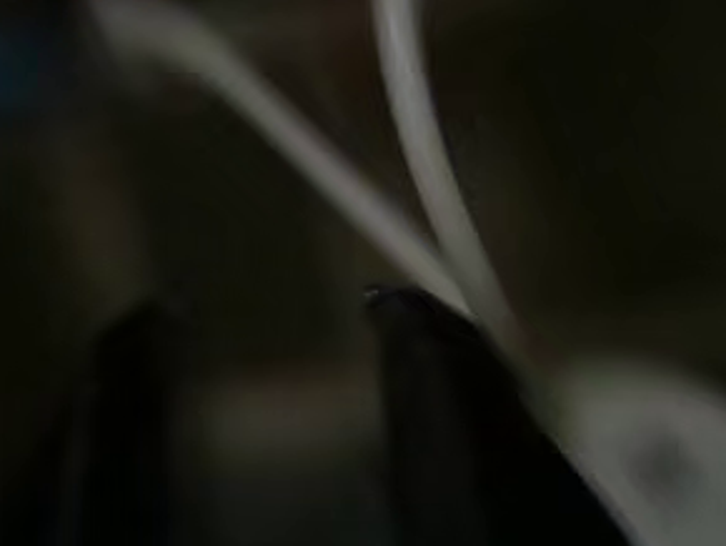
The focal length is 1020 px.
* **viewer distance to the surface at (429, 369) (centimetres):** 9.4
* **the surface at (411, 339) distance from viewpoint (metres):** 0.098
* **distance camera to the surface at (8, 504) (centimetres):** 7.4
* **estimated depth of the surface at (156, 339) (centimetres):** 9.4
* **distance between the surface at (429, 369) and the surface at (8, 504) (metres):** 0.039
